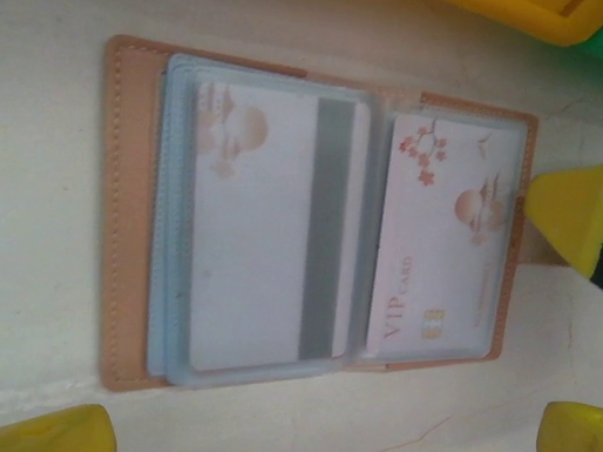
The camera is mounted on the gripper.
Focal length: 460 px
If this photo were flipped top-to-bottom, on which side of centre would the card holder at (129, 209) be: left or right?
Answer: Left.
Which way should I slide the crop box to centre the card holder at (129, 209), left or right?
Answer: Left.
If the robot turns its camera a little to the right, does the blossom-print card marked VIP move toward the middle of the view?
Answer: Yes.
